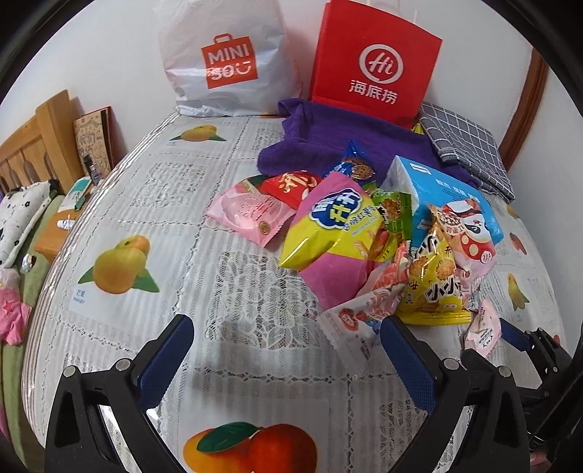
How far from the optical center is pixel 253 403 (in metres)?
0.115

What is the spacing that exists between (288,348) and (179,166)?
0.794 ft

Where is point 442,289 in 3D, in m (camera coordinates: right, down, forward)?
(0.119, 0.028, 0.140)

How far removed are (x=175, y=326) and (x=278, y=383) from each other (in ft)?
0.246

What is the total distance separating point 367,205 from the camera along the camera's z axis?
0.140 metres

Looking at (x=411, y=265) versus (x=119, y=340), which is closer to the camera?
(x=119, y=340)

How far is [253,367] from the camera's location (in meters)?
0.128

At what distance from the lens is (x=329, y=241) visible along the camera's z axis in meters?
0.140

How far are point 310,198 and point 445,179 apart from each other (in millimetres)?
172

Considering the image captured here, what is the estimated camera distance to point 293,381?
4.97 inches

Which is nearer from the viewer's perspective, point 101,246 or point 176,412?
point 176,412

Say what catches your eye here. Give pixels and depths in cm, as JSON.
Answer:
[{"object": "purple towel", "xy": [328, 141], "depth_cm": 31.9}]

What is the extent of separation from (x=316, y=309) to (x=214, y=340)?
76 mm

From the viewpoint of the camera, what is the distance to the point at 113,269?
0.150 m

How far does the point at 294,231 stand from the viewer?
6.03 inches

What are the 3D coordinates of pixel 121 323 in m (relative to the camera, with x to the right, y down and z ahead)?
(-0.123, 0.052, 0.126)

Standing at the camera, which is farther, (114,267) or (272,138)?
(272,138)

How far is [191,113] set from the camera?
1.124ft
